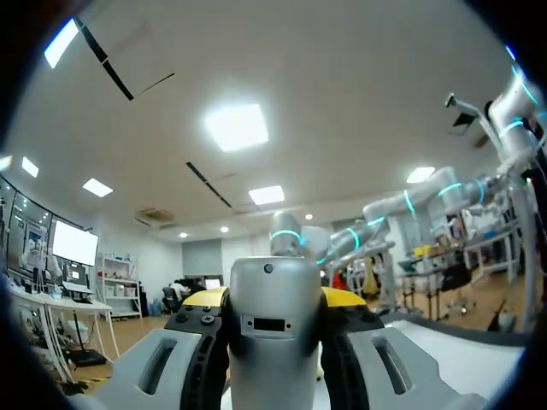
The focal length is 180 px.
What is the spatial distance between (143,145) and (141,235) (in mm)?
3397

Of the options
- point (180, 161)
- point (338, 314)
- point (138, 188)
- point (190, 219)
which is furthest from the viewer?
point (190, 219)

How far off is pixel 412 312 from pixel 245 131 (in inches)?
113.41

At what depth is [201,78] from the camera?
3.900ft

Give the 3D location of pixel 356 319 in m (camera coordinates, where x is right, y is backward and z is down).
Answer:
(0.034, -0.063, 0.047)

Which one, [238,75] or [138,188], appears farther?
[138,188]

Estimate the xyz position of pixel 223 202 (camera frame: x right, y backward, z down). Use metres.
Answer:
(-1.113, -3.608, -0.172)

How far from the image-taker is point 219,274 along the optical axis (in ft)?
15.200

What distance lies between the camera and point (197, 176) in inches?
103.07

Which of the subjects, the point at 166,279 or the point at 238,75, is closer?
the point at 238,75

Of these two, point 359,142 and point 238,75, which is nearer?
point 238,75

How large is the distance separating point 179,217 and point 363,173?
4.198 metres

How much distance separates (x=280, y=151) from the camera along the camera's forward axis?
7.915 ft

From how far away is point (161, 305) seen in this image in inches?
146.86

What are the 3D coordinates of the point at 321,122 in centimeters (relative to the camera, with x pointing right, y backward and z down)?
(53.1, -196.1, -107.3)

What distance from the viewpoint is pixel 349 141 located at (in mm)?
2307

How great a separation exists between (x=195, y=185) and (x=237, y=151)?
1.104m

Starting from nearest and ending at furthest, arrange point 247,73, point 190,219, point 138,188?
1. point 247,73
2. point 138,188
3. point 190,219

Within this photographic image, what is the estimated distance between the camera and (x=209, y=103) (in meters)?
1.497

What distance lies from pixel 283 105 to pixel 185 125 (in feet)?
3.644

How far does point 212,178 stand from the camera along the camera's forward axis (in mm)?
2748

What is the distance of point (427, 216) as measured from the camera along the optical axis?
395.4 cm

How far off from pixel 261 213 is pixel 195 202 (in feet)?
5.053
